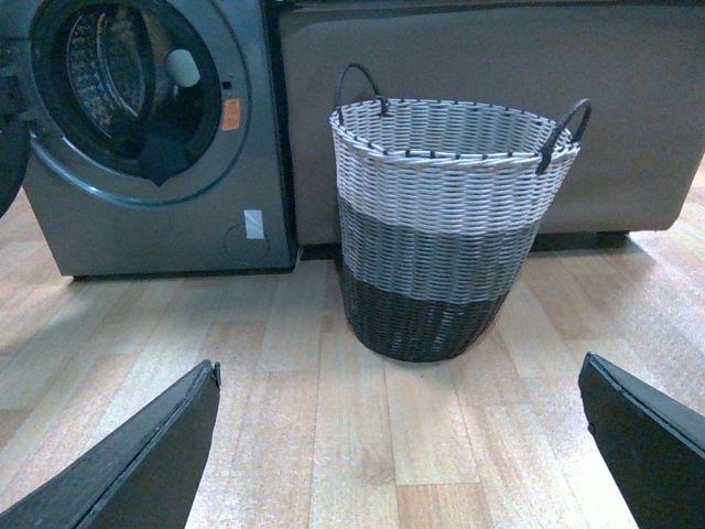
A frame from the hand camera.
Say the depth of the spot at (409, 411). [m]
0.739 meters.

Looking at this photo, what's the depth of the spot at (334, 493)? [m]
0.606 meters.

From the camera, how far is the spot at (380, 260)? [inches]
28.6 inches.

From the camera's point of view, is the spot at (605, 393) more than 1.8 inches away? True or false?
True.

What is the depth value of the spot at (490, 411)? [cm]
72.9 centimeters.

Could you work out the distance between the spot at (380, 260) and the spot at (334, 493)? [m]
0.354 meters.

